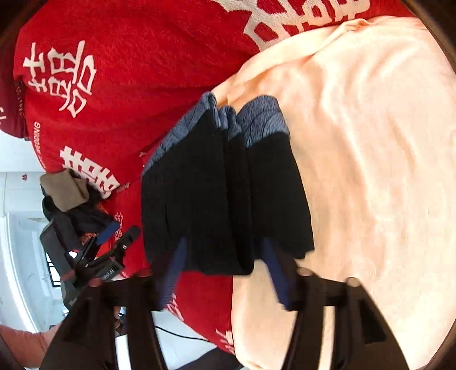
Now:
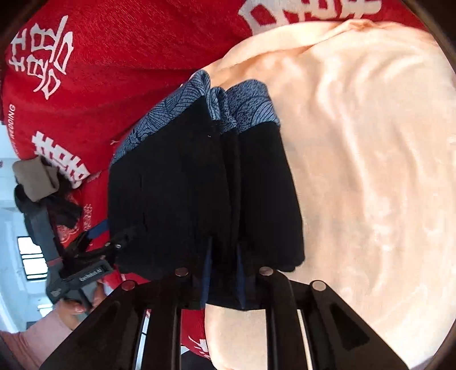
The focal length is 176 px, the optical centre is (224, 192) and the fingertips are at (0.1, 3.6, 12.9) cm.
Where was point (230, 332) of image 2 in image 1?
[255, 319]
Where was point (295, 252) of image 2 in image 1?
[305, 243]
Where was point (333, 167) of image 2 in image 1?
[338, 165]
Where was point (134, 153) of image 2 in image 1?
[160, 163]
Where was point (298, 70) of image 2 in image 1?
[303, 79]
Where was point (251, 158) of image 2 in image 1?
[263, 163]
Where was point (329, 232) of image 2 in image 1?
[337, 223]
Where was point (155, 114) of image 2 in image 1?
[177, 127]
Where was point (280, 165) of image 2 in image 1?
[287, 167]
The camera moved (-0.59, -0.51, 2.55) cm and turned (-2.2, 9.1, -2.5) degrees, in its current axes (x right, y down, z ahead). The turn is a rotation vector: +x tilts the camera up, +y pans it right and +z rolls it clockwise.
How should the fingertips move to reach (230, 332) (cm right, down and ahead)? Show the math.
In image 1: (255, 319)
Lens distortion: too large to triangulate
Depth by eye ≈ 14.5 cm
Right of the camera ≈ 0.7 cm
Down from the camera ≈ 15.2 cm
Offset = (right, down, depth) - fingertips = (0.7, 15.2, 14.5) - (0.1, 3.6, 12.9) = (0.6, 11.6, 1.6) cm
Between the fingers? no
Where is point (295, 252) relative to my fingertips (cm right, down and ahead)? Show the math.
In image 1: (305, 243)
Lens distortion: too large to triangulate
Depth by eye ≈ 10.9 cm
Right of the camera ≈ 4.9 cm
Down from the camera ≈ 4.1 cm
Offset = (right, down, depth) - fingertips = (4.9, 4.1, 10.9) - (0.1, 3.6, 12.9) = (4.8, 0.5, -2.0) cm
Between the fingers? maybe
